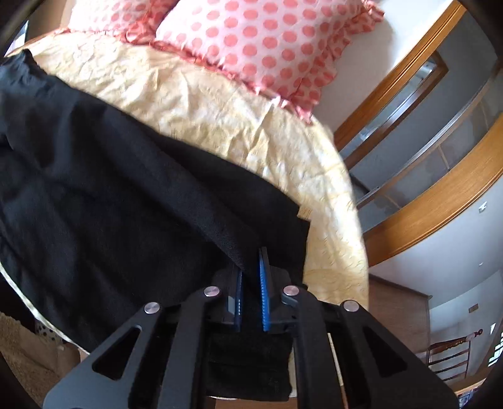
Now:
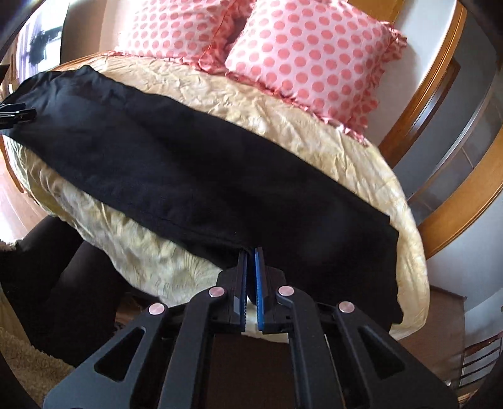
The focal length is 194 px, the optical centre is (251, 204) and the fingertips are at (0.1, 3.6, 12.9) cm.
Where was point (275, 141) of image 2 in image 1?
[137, 113]
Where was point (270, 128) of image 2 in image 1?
[147, 96]
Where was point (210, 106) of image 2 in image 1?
[96, 79]
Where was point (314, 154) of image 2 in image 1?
[198, 126]
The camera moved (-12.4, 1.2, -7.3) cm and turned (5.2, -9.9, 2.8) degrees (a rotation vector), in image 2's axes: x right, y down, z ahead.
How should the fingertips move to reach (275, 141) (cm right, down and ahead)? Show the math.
Same point in image 1: (137, 113)
Lens distortion: too large to triangulate
Estimated depth ≈ 26.2 cm
Right of the camera ≈ 3.4 cm
Down from the camera ≈ -8.9 cm
From the fingertips = (right, down, depth) - fingertips = (3.4, -8.9, 26.2) - (0.1, 3.6, 12.9) = (3.3, -12.5, 13.3) cm
Between the fingers? no
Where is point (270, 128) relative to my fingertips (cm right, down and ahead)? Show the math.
Same point in image 1: (147, 96)
Lens distortion: too large to triangulate
Estimated depth ≈ 28.2 cm
Right of the camera ≈ 2.9 cm
Down from the camera ≈ -11.7 cm
From the fingertips = (right, down, depth) - fingertips = (2.9, -11.7, 28.2) - (0.1, 3.6, 12.9) = (2.8, -15.3, 15.3) cm
Between the fingers? no
